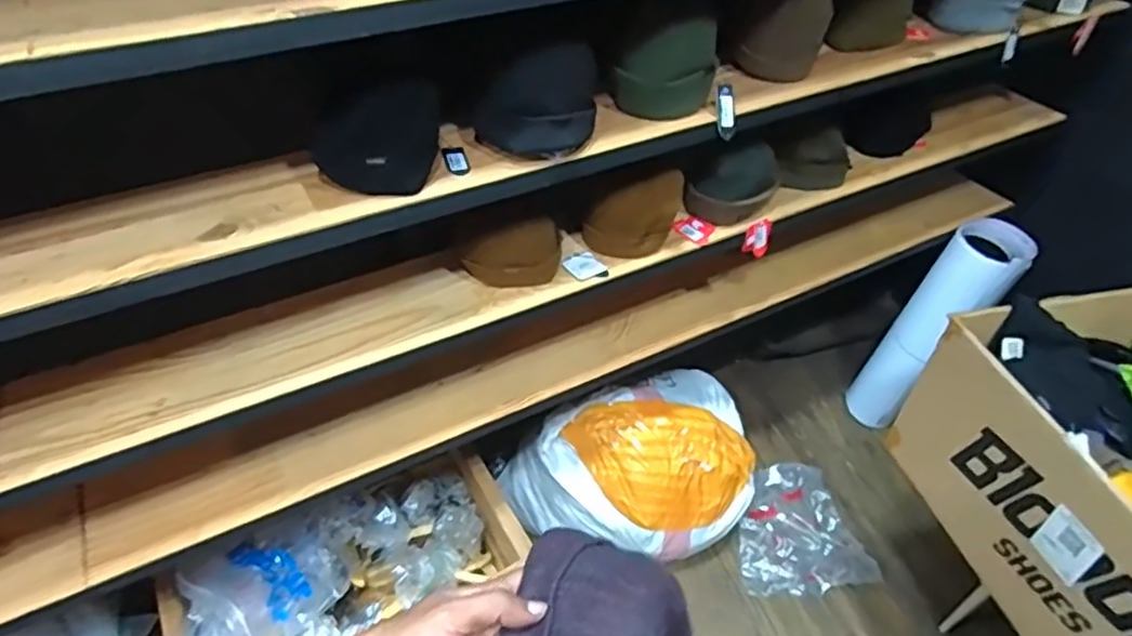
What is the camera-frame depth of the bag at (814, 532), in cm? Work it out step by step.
Opposite edges: (739, 568), (880, 569)
Physical span parallel to the image plane ≈ 33.6 cm
Span in the image = √((880 - 739)² + (569 - 568)²) = 141 px
Focal length ≈ 680 px
Distance = focal length · physical span / span in the image = 680 · 33.6 / 141 = 162.0 cm
